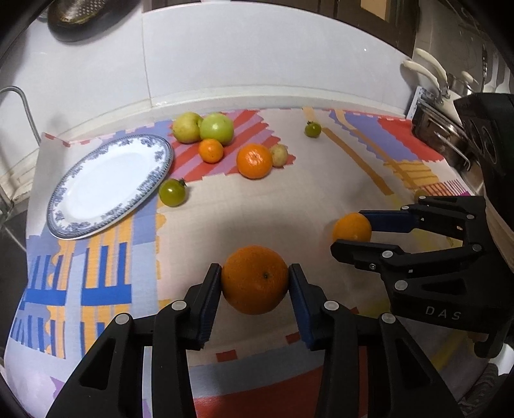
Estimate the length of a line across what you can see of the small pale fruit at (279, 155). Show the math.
Actual size: about 2.9 cm
Edges: (277, 143), (281, 166)
Size in pixels = sqrt((281 - 277)^2 + (166 - 143)^2) = 23 px
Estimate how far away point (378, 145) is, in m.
0.329
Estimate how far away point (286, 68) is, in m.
0.312
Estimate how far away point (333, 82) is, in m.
0.352
